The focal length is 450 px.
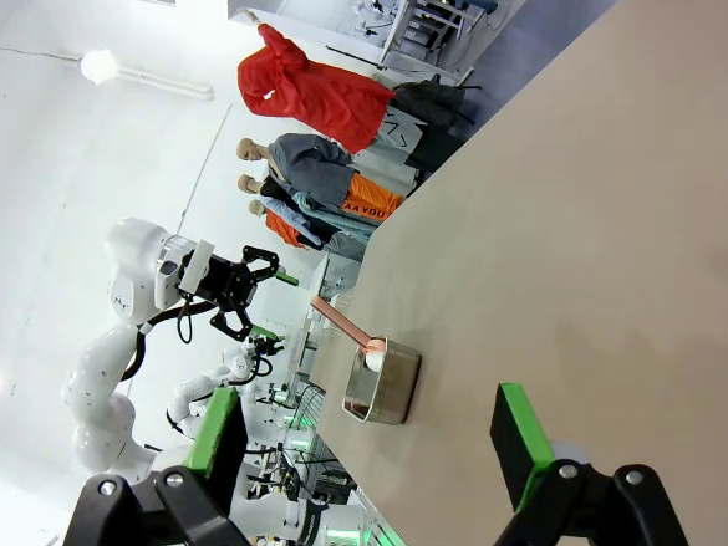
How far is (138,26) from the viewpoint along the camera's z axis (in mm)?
2958

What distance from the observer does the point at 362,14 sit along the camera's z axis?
3.443m

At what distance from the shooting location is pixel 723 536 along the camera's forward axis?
0.139 metres

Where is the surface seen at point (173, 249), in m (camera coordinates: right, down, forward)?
(-0.292, -0.036, 0.650)

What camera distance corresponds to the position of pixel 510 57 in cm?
293.0

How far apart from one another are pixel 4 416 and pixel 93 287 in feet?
4.874

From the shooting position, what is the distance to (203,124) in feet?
12.408

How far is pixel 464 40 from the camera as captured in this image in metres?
3.870

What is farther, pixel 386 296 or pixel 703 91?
pixel 386 296

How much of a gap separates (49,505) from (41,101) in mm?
3674

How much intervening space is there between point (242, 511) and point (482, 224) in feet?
2.682

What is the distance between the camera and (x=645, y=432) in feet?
0.728

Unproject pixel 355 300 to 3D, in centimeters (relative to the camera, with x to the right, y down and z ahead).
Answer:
(-2.4, 7.4, 122.6)

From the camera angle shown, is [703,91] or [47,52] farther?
[47,52]

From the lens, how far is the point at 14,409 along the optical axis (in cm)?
293.8

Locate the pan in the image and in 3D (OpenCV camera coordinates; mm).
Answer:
(381, 388), at (23, 153, 584)

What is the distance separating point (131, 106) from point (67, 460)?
3205mm

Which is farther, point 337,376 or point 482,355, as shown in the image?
point 337,376
